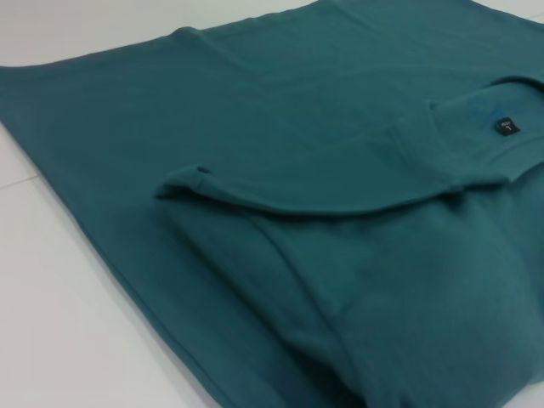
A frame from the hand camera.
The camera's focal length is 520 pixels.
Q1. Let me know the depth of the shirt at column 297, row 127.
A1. 38.3 cm

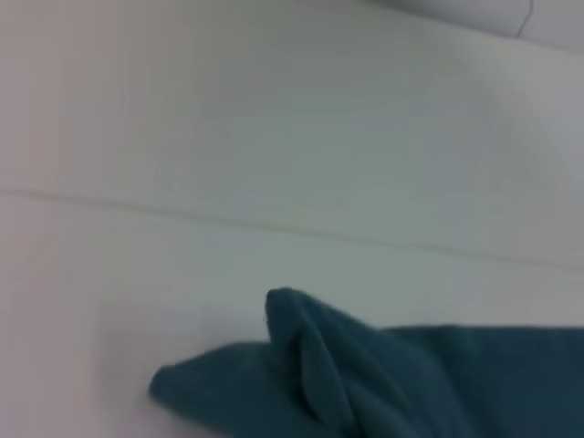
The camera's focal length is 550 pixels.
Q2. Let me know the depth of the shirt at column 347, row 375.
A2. 29.6 cm

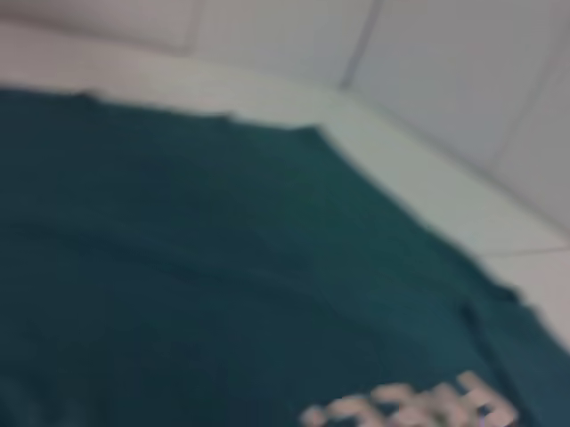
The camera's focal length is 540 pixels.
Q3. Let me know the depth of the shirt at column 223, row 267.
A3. 42.5 cm

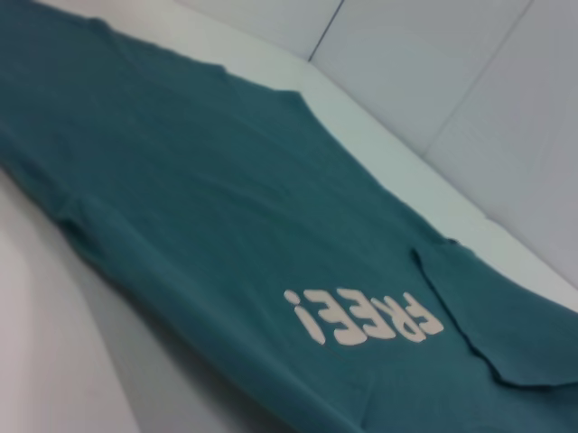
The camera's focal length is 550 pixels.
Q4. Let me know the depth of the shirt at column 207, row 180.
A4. 48.6 cm

